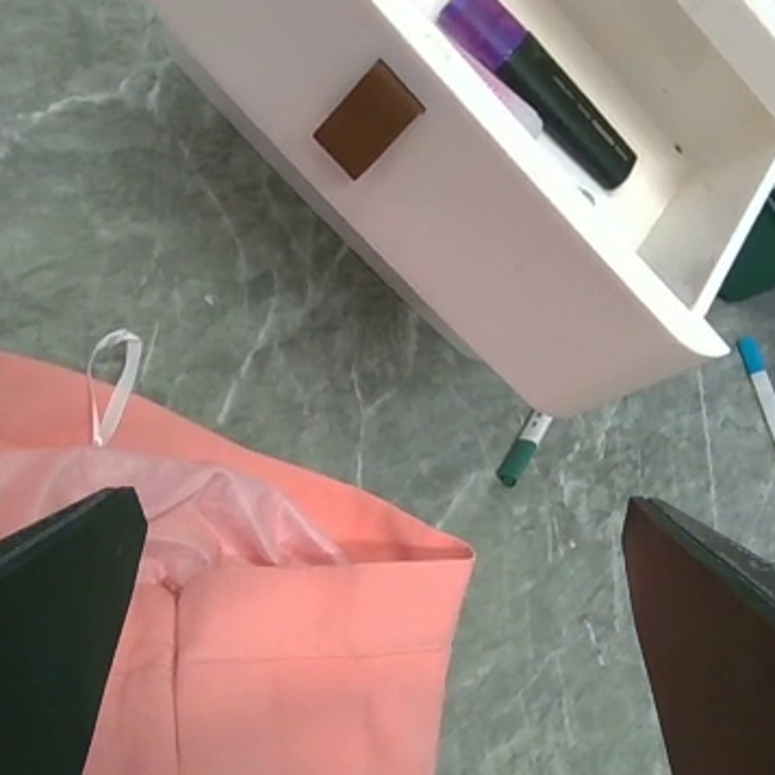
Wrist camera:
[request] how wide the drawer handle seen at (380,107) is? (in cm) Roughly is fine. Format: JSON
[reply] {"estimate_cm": 2}
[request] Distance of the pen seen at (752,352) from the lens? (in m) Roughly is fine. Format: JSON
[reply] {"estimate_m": 0.69}
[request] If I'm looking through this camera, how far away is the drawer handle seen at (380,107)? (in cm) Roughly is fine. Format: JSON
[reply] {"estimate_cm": 26}
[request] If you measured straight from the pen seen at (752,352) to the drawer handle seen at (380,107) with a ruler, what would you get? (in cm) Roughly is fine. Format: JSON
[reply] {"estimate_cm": 51}
